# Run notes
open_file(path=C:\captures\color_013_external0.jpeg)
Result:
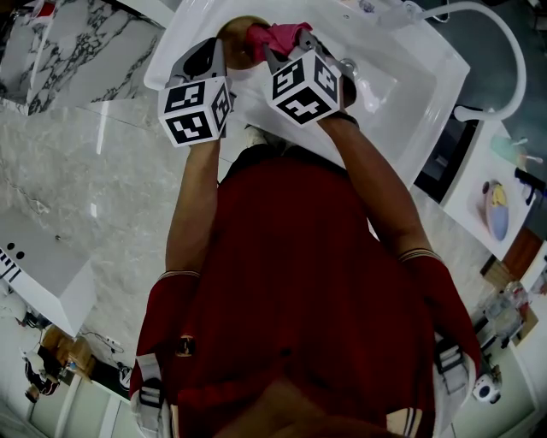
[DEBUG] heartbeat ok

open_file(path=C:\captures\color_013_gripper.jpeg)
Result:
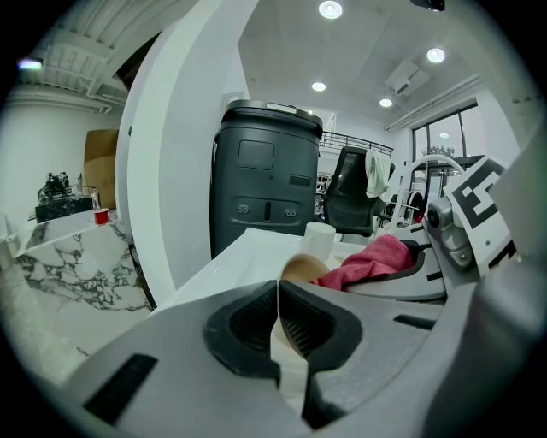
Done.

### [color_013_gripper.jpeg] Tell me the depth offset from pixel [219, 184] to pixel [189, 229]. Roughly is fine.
roughly -6 inches

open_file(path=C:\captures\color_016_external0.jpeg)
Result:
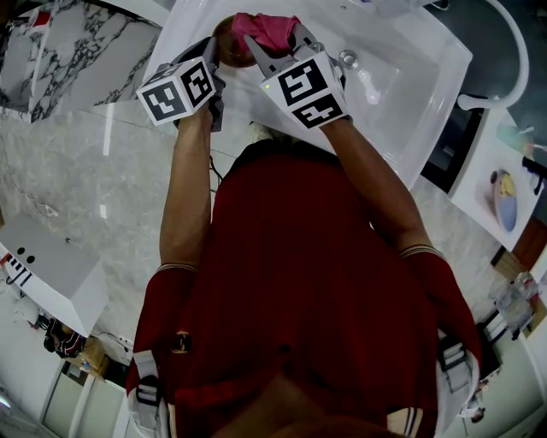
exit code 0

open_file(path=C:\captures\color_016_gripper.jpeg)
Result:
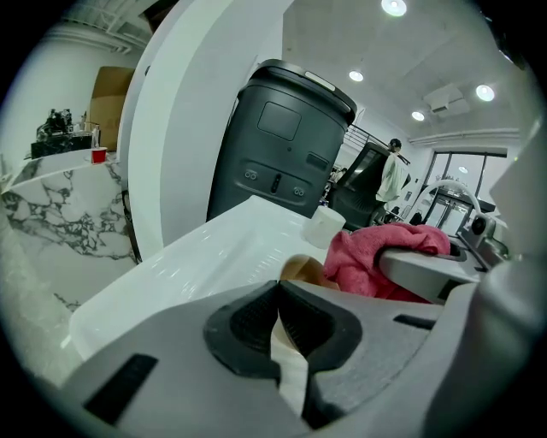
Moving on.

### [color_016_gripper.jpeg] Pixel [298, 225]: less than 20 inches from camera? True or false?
true

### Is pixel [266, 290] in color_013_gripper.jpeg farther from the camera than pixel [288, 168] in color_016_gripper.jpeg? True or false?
false

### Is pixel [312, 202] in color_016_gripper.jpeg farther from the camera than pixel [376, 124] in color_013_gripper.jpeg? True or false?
false

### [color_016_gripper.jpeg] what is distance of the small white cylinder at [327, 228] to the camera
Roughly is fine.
roughly 12 inches

